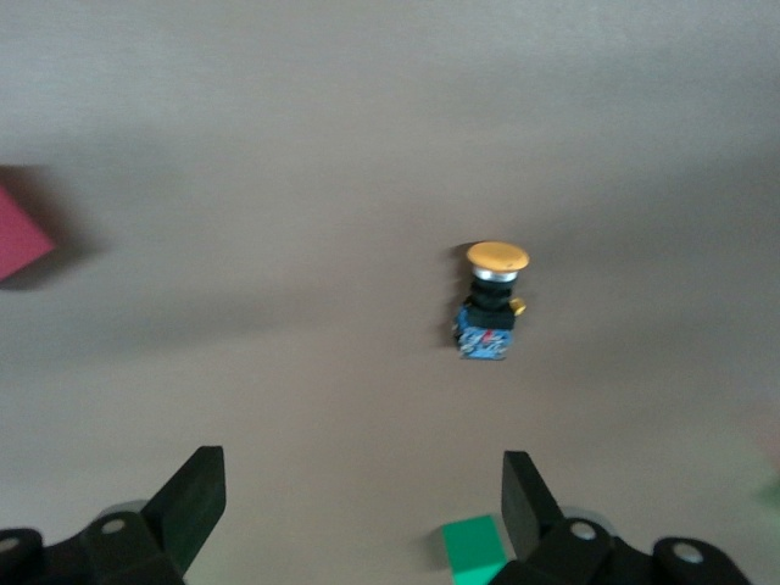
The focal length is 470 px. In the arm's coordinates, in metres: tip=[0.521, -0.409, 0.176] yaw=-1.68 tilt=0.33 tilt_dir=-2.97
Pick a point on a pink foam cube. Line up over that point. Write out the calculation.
Pink foam cube: at (22, 240)
Going straight down, the gripper lands at: (354, 286)
Offset right in the picture: about -0.191 m
Offset up in the picture: about 0.048 m
Picture right, in the arm's axes = (cos(yaw), sin(yaw)) = (cos(-1.68), sin(-1.68)) = (-0.109, -0.994)
Picture up, in the arm's axes = (-sin(yaw), cos(yaw)) = (0.994, -0.109)
Move = offset right * picture right + offset up * picture up = -0.191 * (-0.109, -0.994) + 0.048 * (0.994, -0.109) = (0.069, 0.185) m
Goal = tip + move = (0.521, -0.409) + (0.069, 0.185) = (0.590, -0.224) m
Distance to move = sqrt(0.069^2 + 0.185^2) = 0.197 m
Lined up already (within 0.02 m)? 0.197 >= 0.02, so no
